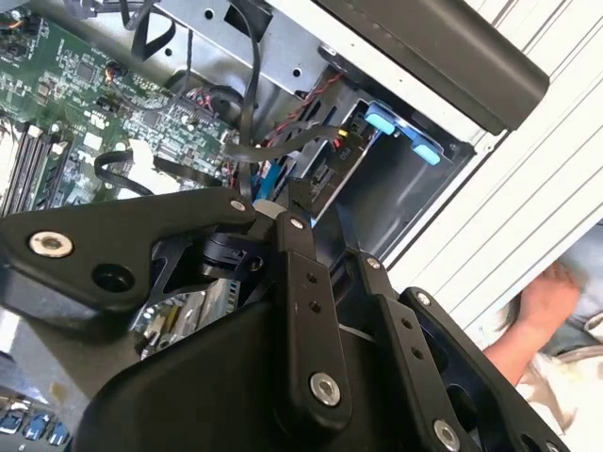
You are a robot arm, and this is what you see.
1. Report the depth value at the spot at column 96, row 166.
I'd estimate 206 millimetres.
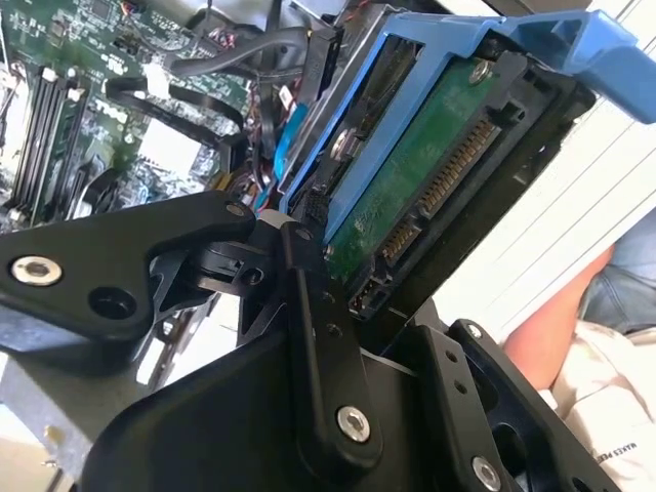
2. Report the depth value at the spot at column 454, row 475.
I'd estimate 66 millimetres.
